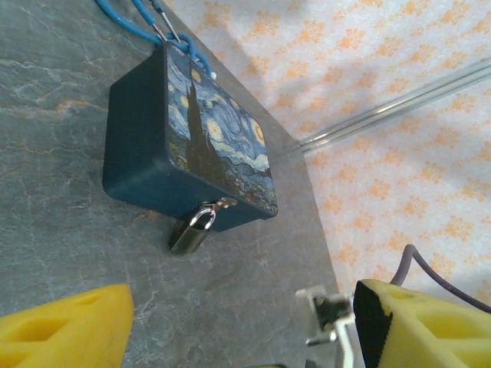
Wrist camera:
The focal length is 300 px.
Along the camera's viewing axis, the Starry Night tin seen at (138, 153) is 23 centimetres out.
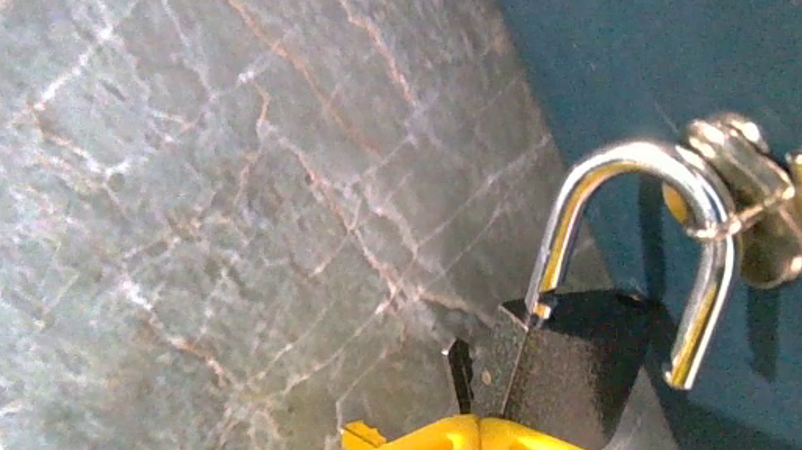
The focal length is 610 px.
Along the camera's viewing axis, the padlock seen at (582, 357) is 9 centimetres out.
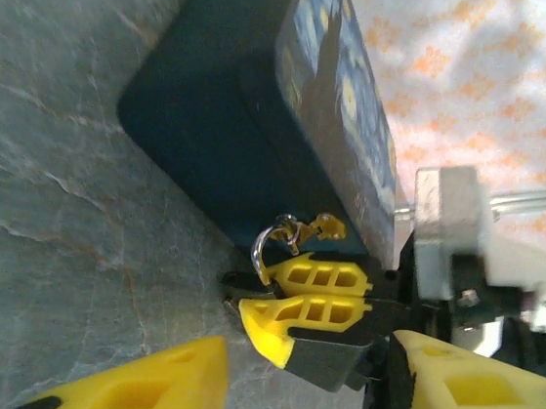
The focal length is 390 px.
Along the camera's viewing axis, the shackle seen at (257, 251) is 18 centimetres out.
